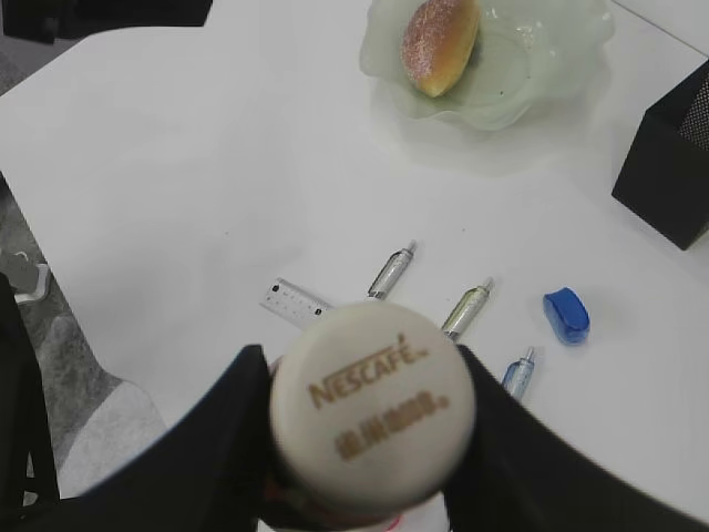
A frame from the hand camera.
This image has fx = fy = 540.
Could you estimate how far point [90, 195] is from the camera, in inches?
23 in.
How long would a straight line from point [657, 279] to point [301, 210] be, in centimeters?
31 cm.
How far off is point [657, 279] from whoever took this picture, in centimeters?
42 cm.
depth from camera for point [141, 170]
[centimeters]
59 cm.
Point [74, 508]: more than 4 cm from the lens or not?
Yes.
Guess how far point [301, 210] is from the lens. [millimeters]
523 mm.
